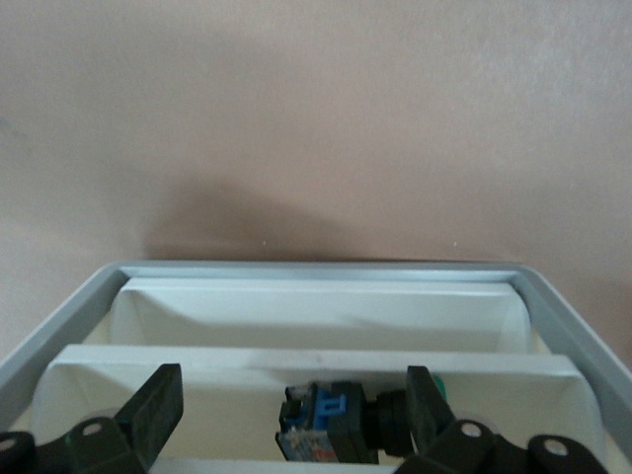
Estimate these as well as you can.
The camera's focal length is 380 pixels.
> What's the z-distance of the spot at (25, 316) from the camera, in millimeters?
That's 305mm.
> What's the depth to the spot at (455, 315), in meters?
Somewhere near 0.240m.
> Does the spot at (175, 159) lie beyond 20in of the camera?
no
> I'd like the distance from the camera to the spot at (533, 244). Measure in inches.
That's 9.4in.
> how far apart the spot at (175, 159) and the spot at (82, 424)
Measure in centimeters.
They're about 16.4cm apart.
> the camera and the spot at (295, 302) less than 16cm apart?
no
